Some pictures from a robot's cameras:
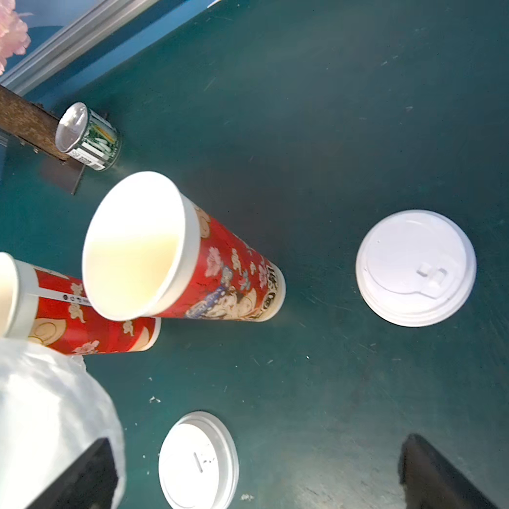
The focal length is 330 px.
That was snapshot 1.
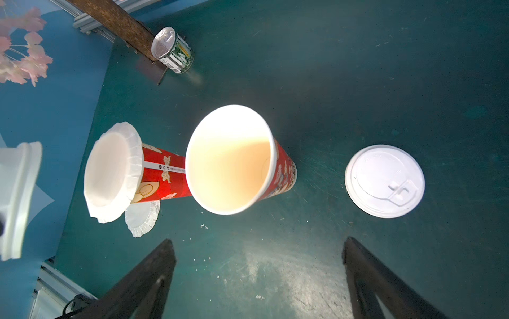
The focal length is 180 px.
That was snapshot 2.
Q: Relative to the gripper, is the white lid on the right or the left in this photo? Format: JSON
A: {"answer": "right"}
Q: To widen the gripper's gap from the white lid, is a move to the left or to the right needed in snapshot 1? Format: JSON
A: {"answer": "left"}
